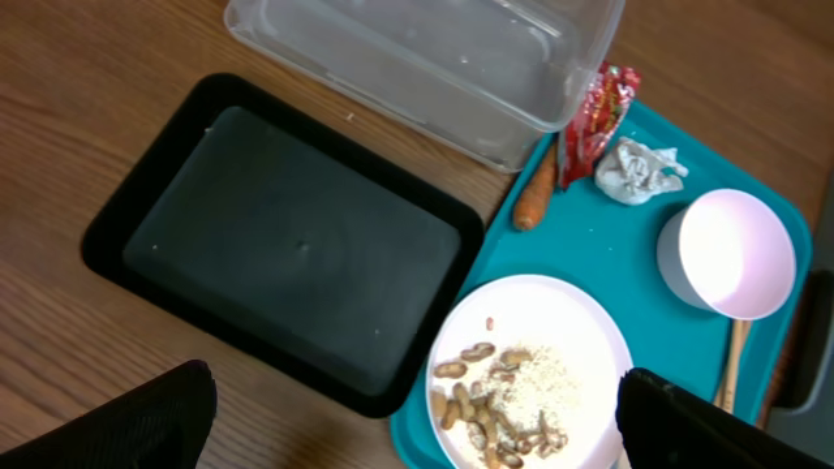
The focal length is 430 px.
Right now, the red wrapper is 370 millimetres from the gripper tips.
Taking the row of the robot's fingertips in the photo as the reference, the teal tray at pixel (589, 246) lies above it.
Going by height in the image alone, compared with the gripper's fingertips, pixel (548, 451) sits lower.
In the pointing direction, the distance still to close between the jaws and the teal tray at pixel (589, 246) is 292 millimetres.
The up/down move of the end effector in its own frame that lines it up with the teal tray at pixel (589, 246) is 118 millimetres down.
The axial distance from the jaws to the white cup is 298 millimetres.
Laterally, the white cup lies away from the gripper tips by 304 millimetres to the right.
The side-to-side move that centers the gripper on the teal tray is 166 millimetres to the right.
